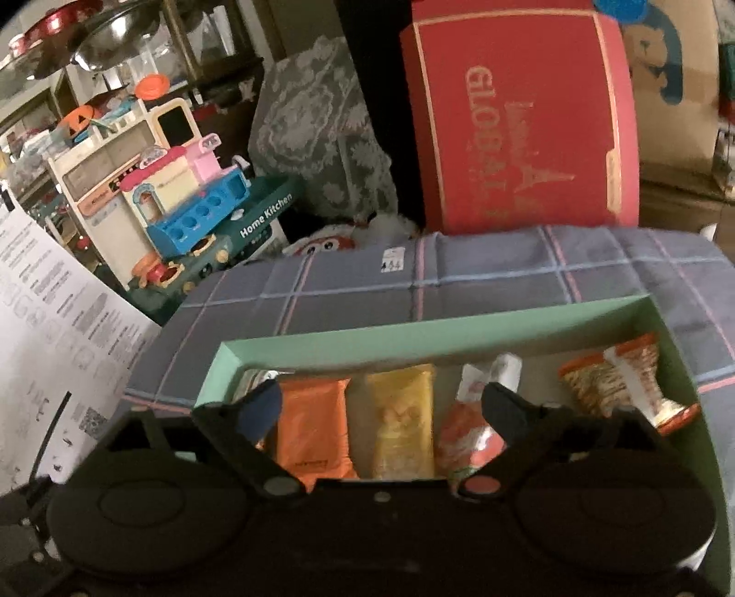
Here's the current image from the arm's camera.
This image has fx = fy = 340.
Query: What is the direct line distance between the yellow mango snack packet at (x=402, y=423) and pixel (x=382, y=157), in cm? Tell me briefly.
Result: The distance from the yellow mango snack packet at (x=402, y=423) to pixel (x=382, y=157) is 68.5cm.
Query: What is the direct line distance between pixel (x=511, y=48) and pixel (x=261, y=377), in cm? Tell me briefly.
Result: The distance from pixel (x=511, y=48) to pixel (x=261, y=377) is 51.6cm.
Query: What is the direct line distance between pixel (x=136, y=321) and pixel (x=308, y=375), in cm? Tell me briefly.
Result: The distance from pixel (x=136, y=321) to pixel (x=308, y=375) is 44.8cm.
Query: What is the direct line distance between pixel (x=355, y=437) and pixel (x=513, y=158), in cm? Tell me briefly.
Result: The distance from pixel (x=355, y=437) to pixel (x=513, y=158) is 41.6cm.
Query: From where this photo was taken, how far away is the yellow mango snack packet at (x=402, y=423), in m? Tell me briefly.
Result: From the lens, the yellow mango snack packet at (x=402, y=423) is about 0.243m away.
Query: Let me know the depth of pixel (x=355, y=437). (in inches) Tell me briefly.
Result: The distance from the camera to pixel (x=355, y=437) is 10.1in.
